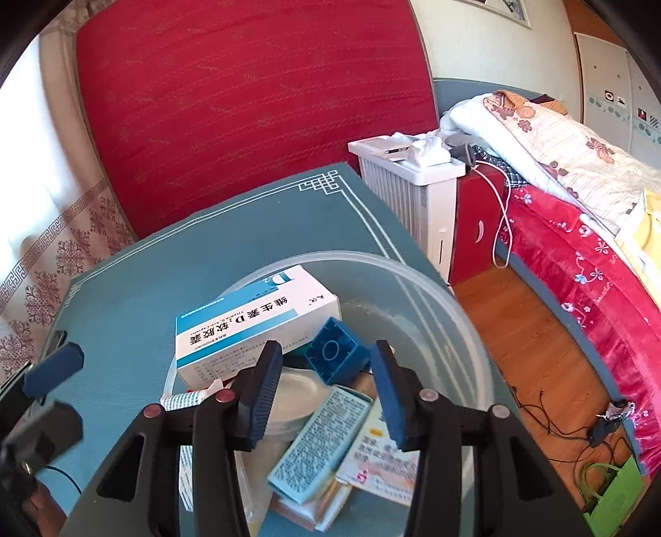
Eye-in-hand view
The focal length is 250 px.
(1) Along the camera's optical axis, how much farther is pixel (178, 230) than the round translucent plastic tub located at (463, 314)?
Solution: 27.9 cm
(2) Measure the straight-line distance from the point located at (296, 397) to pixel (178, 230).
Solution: 42.2 cm
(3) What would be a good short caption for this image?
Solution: Gripper above a tub of small boxes
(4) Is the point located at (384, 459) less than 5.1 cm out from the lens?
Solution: No
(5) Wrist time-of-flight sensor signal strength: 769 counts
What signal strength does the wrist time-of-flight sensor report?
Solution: 769 counts
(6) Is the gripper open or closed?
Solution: Open
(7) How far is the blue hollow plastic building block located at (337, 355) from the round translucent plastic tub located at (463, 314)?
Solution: 8.4 cm
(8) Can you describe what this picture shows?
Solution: A dark two-jawed gripper is held over a clear round tub of small boxes and a blue plastic block on a teal tabletop, in a bedroom with a bed covered in red and floral bedding.
